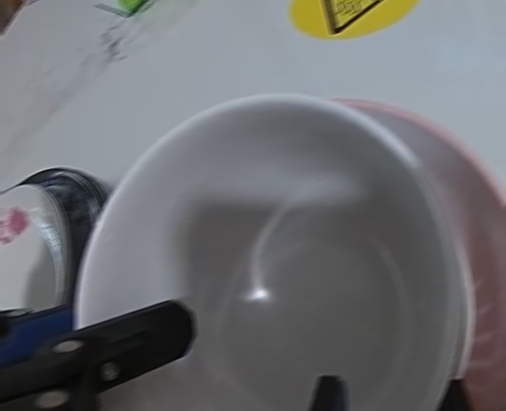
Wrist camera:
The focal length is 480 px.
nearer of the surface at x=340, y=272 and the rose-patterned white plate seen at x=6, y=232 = the surface at x=340, y=272
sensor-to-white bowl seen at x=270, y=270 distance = 17.3 cm
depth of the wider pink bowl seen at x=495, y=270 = 12.0 cm
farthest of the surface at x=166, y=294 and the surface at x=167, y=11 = the surface at x=167, y=11
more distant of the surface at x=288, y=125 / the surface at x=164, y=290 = the surface at x=164, y=290
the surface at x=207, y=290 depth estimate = 17.6 cm
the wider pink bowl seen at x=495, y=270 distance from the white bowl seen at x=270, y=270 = 8.1 cm
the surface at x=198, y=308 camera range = 17.5 cm
